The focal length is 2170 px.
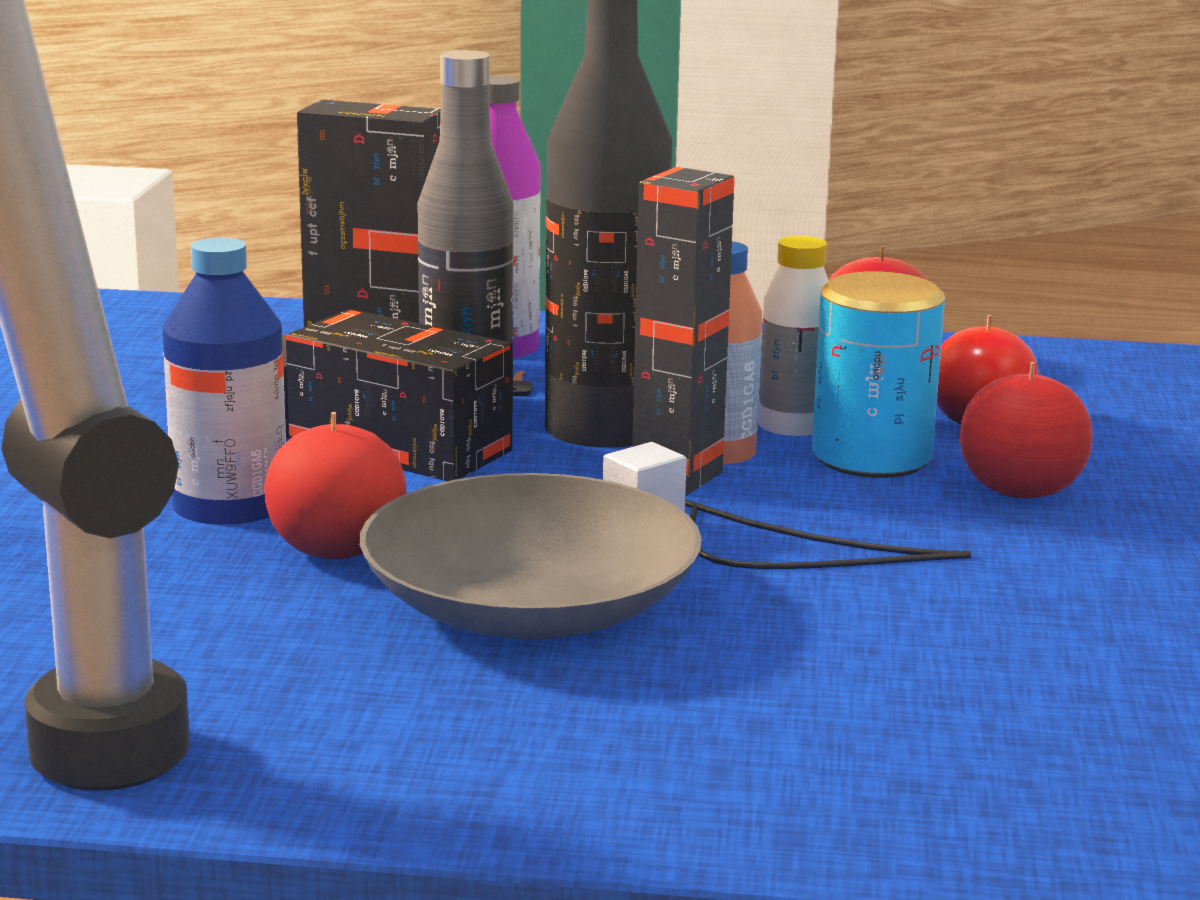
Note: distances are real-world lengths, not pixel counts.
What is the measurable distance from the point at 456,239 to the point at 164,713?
47.0 centimetres

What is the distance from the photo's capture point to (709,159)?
3234 mm

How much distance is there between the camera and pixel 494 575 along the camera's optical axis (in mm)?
1155

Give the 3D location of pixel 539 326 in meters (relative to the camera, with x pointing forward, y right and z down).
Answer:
(1.577, -0.044, -0.090)

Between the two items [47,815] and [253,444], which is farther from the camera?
[253,444]

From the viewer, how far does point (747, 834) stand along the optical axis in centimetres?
92.0

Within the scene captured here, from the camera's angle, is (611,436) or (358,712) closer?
(358,712)

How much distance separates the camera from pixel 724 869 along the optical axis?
0.894m

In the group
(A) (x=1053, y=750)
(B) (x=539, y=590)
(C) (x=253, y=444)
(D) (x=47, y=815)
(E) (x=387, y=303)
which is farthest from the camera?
(E) (x=387, y=303)

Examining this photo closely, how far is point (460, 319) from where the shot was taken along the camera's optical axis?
4.434 ft

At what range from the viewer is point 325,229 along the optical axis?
1.430 metres

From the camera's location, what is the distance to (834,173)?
14.073 ft

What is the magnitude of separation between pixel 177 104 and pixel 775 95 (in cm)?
106.6

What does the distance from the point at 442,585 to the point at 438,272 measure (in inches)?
10.79

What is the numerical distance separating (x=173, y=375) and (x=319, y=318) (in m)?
0.261

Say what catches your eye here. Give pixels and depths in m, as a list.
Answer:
- bowl [530, 553]: 1.177 m
- bottle [466, 212]: 1.328 m

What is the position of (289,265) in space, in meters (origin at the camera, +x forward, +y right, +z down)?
(3.824, -0.547, -0.325)

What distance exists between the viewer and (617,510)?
1181 millimetres
